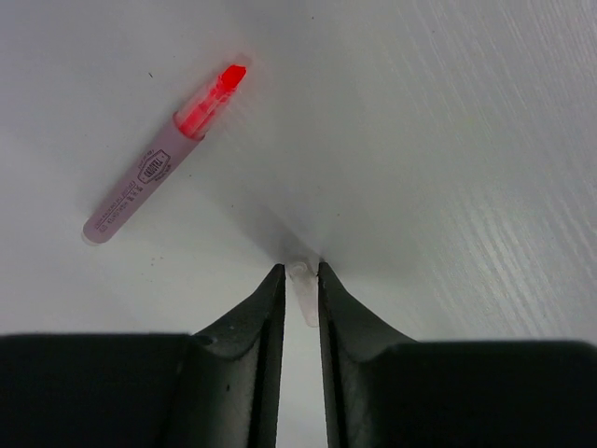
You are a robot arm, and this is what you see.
From where the camera sits, does point <410, 115> lie nearer than point <519, 255>? Reply YES or NO.
Answer: YES.
From where the camera sits, does point <294, 389> lie nearer than point <176, 280>? Reply YES or NO.
Answer: NO.
From where the camera sits, does point <158, 92> lie nearer than point <20, 135>? Reply YES or NO.
Answer: YES.
I'm checking: point <564, 181> further than 20 centimetres from the camera? Reply YES or NO.
Answer: NO.
